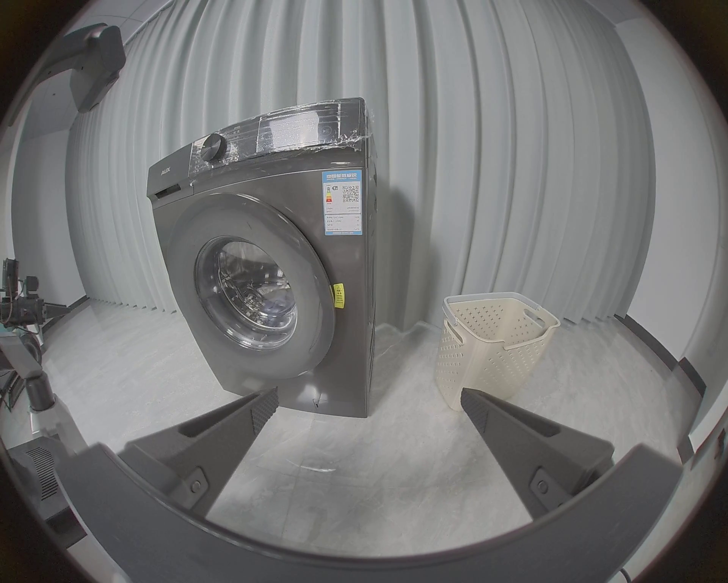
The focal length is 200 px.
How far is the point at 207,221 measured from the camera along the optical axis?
35.1 cm

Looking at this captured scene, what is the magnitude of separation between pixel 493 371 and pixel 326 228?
1.994ft

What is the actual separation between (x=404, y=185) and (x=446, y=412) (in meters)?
0.907

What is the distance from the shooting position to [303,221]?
33.3 centimetres

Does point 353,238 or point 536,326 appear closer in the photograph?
point 353,238

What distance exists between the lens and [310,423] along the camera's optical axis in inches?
23.33

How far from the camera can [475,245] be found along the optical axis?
85.8cm

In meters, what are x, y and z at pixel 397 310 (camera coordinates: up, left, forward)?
(-0.108, -0.174, 1.026)

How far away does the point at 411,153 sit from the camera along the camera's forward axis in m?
0.689

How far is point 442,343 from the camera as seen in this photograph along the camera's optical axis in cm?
67.5

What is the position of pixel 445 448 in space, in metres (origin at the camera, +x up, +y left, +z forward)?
(-0.504, -0.257, 0.494)

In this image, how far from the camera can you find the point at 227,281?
19.43 inches

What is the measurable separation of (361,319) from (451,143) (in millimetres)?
818

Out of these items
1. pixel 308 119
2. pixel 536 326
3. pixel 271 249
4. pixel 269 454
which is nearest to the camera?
pixel 308 119

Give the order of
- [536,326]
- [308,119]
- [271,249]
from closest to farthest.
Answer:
[308,119], [271,249], [536,326]

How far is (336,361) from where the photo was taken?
479 mm

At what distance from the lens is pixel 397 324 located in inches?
41.86

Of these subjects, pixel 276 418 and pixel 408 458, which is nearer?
pixel 408 458

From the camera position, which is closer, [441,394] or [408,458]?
[408,458]

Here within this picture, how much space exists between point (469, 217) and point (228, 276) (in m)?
0.953

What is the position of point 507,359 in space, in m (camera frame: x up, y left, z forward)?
(-0.206, -0.425, 0.488)

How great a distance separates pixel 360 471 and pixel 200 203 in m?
0.805

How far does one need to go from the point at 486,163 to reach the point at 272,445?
1.358 metres
